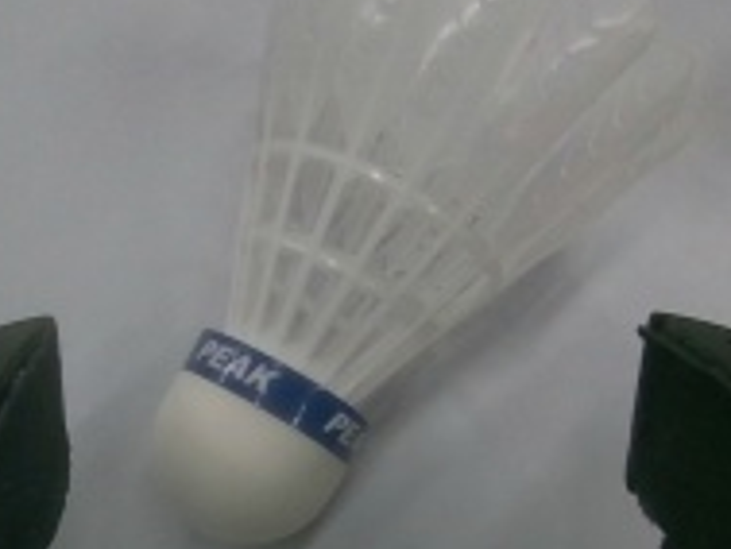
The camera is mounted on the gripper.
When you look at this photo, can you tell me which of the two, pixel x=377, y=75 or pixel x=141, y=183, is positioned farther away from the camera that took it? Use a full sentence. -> Between pixel x=377, y=75 and pixel x=141, y=183, the object deeper in the scene is pixel x=141, y=183.
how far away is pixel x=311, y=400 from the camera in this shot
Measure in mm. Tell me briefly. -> The depth at pixel x=311, y=400 is 102 mm.
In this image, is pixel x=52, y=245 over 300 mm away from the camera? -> Nope
